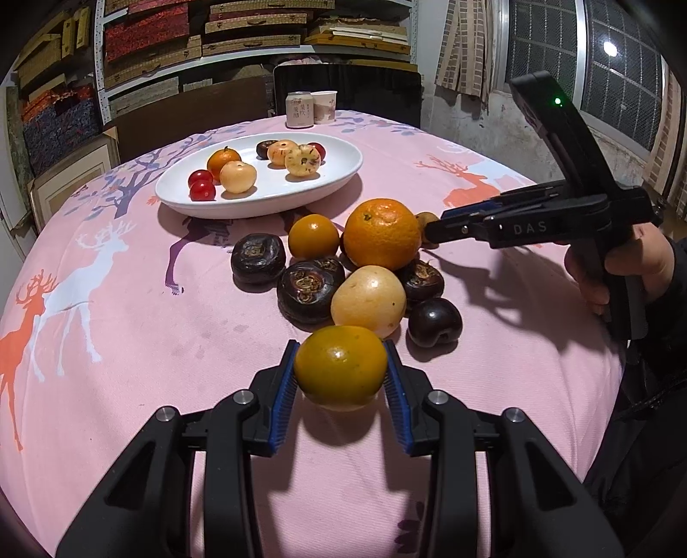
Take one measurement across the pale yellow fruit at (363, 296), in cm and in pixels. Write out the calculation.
True size ≈ 3.7 cm
Edges: (338, 289), (405, 309)
Size in pixels = √((405 - 338)² + (309 - 289)²) = 70 px
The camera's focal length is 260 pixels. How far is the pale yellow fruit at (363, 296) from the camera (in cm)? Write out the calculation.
Distance from the camera = focal length × true size / size in pixels = 260 × 3.7 / 70 = 13.7 cm
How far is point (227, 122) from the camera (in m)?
1.100
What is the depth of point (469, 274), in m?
0.195
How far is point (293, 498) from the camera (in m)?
0.085
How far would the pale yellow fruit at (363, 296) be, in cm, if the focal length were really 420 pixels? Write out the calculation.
Distance from the camera = focal length × true size / size in pixels = 420 × 3.7 / 70 = 22.2 cm
